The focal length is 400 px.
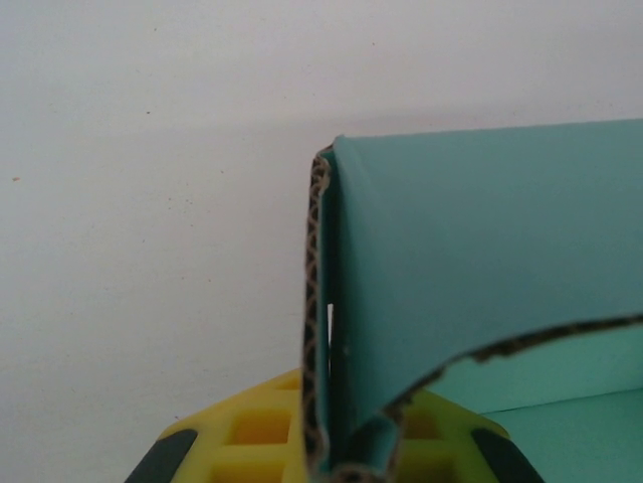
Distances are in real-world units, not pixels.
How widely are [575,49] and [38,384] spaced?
0.42m

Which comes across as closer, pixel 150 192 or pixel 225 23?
pixel 150 192

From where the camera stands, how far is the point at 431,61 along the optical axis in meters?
0.29

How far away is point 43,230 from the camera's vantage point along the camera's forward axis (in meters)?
0.21

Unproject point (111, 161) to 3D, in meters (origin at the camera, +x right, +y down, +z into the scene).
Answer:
(-0.124, -0.048, 0.234)

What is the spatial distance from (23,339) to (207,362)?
0.09 m

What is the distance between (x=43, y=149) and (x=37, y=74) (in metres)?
0.06

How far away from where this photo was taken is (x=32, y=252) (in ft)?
0.69

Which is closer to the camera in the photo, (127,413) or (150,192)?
(127,413)

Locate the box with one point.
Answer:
(482, 253)

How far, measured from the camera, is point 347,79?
10.89 inches

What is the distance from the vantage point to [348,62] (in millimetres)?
283

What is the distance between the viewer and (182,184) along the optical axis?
0.23 meters

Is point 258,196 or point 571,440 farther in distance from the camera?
point 258,196

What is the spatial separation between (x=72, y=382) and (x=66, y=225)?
8.5 centimetres

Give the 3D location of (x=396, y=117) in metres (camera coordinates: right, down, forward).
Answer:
(0.053, -0.084, 0.267)

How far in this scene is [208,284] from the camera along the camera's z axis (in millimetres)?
211

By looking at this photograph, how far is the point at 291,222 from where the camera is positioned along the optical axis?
0.23 m
